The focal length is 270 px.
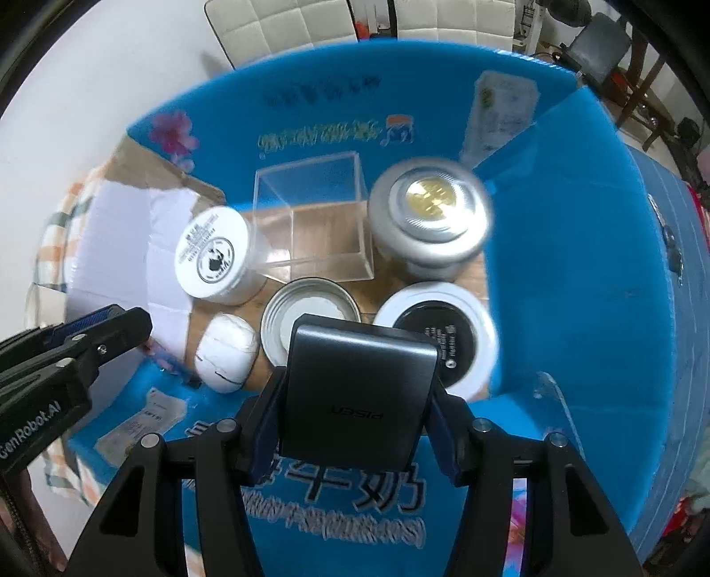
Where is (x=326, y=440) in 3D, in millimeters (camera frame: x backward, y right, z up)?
(-92, -10, -52)

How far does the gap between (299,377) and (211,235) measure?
0.13 metres

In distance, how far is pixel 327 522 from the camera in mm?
93

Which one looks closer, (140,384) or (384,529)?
(384,529)

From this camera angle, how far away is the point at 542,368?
12.4 cm

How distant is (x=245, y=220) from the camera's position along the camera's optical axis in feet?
0.55

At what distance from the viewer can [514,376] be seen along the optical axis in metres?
0.14

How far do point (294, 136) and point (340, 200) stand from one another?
0.06m

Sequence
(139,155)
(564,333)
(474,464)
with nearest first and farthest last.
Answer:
(474,464), (564,333), (139,155)

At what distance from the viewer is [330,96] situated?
0.426ft

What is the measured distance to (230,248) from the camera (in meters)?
0.17

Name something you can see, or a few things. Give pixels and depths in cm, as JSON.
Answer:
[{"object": "black-topped jar", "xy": [437, 328], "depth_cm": 14.6}, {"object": "grey power bank", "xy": [355, 390], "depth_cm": 9.1}, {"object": "silver jar", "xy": [428, 213], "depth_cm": 12.7}, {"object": "metal tin", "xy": [306, 306], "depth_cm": 16.9}]

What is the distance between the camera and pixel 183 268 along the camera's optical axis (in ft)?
0.56

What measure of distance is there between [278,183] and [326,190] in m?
0.04

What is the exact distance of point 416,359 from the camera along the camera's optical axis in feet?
0.30

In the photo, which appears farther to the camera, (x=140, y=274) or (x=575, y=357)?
(x=140, y=274)

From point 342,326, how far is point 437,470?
0.314 ft

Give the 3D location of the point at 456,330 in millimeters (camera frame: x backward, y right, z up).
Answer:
(-143, 58, -17)
